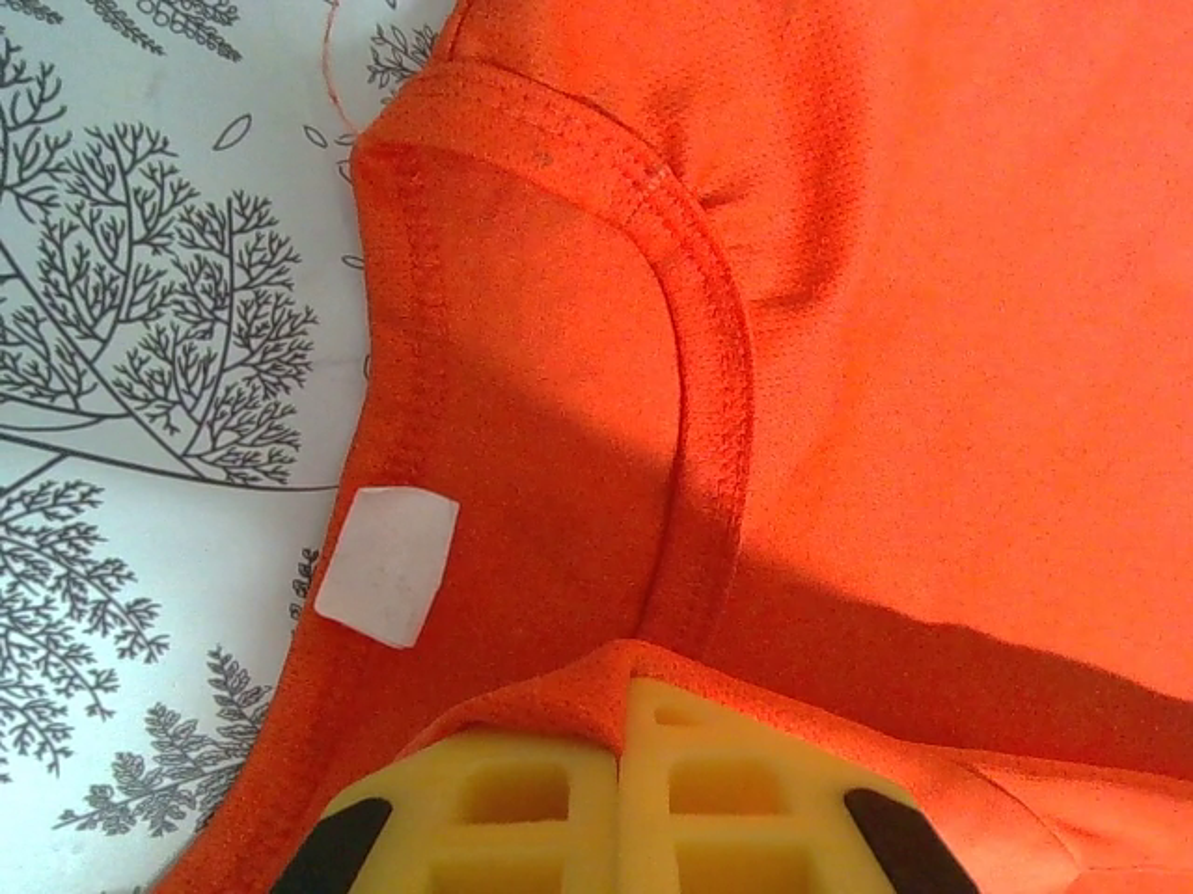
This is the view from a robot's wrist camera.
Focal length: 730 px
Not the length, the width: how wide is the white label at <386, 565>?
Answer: About 1.9 cm.
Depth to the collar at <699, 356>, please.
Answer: About 14.4 cm.
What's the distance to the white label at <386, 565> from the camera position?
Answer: About 12.5 cm.
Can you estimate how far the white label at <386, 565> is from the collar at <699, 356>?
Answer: About 7.1 cm.
